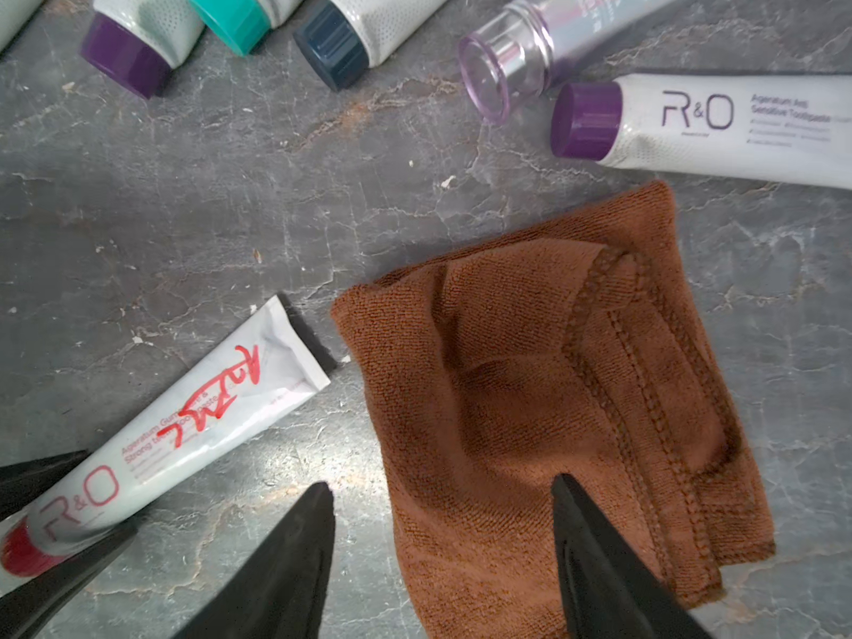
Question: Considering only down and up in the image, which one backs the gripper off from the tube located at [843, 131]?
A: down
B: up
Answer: A

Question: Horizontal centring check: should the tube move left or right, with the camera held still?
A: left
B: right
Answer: A

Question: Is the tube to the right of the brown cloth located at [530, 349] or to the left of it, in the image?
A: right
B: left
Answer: A

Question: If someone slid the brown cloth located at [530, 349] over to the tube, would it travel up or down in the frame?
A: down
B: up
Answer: B

